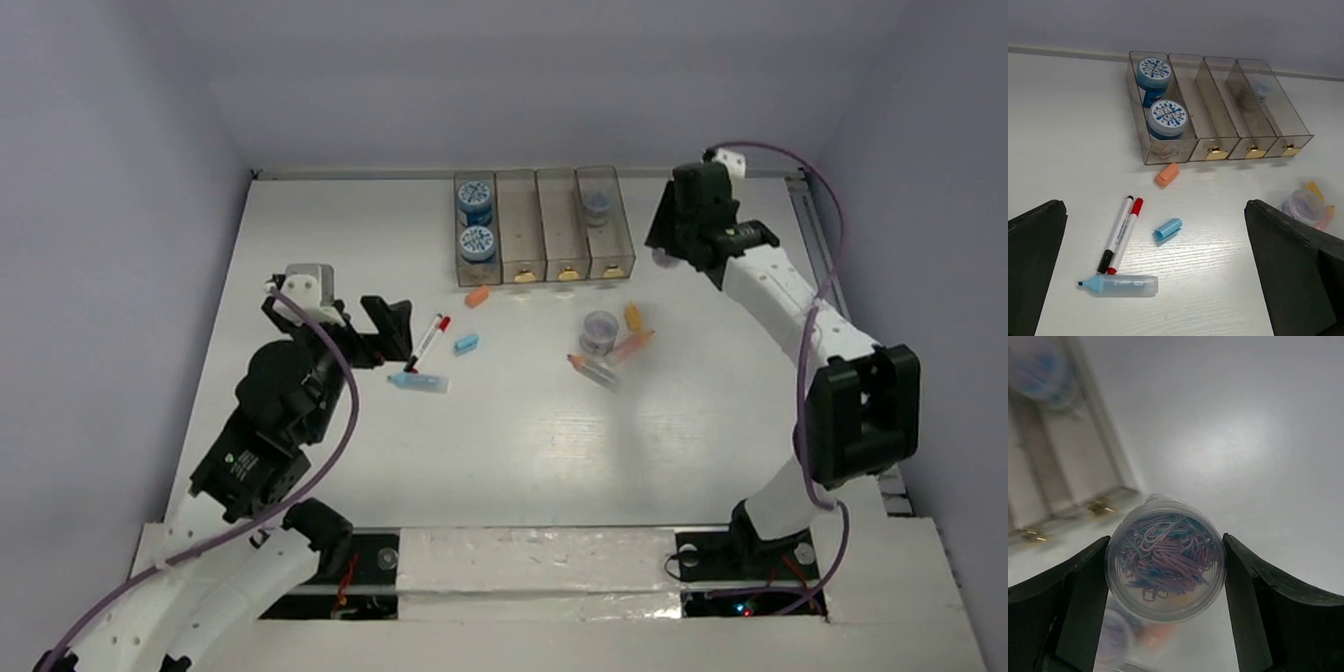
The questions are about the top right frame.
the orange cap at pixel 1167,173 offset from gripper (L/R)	right 0.3 inches
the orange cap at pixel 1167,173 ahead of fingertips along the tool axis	9.0 inches
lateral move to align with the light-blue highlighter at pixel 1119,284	left 2.1 inches
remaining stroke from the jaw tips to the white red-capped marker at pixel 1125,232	4.9 inches
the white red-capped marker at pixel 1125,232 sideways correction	left 2.0 inches
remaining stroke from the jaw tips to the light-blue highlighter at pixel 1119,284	2.0 inches
